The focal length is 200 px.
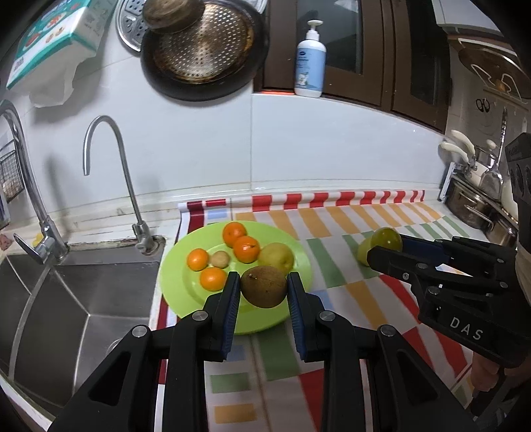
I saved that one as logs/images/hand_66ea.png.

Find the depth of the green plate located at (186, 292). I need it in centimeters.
25.2 cm
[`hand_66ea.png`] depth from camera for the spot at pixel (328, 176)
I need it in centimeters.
46.1 cm
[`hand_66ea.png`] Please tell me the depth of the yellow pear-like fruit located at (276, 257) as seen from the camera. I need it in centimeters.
26.8 cm
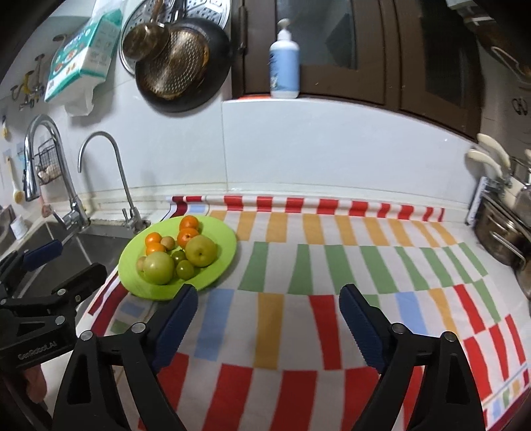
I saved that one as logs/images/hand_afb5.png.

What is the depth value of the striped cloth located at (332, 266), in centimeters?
31.9 cm
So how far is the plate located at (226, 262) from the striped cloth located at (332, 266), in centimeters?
17.0 cm
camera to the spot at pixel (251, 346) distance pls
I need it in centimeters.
20.9 cm
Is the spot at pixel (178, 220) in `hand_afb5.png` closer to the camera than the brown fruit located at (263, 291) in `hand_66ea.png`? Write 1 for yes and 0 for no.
0
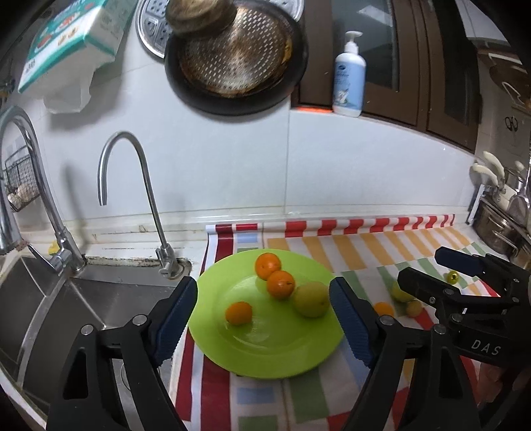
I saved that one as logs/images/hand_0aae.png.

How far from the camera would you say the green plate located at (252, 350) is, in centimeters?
21.1 cm
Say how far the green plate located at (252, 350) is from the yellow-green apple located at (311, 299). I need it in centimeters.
9.7 cm
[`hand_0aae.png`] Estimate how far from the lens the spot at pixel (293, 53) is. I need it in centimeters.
21.9 cm
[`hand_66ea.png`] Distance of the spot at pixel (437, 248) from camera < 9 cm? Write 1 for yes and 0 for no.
0
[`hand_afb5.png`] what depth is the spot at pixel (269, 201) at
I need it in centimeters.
44.4 cm
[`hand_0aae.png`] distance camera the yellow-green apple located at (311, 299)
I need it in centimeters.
23.7 cm
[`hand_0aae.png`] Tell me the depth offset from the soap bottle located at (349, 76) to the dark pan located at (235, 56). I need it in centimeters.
-6.3 cm
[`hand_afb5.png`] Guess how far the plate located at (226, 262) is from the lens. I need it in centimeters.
30.4 cm
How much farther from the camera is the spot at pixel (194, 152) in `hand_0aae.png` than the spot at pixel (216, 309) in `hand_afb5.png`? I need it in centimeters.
8.1 cm
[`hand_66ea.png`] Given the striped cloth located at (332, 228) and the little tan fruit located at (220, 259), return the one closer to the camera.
the little tan fruit
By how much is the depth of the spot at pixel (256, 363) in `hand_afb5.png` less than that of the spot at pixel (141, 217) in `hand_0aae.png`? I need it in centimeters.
19.8 cm
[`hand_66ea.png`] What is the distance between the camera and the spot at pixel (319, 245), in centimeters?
36.1 cm
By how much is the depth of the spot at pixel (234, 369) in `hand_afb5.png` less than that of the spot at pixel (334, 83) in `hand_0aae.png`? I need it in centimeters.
15.1 cm
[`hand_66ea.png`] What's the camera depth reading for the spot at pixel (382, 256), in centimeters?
13.2 cm
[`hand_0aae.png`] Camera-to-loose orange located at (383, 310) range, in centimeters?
22.9 cm
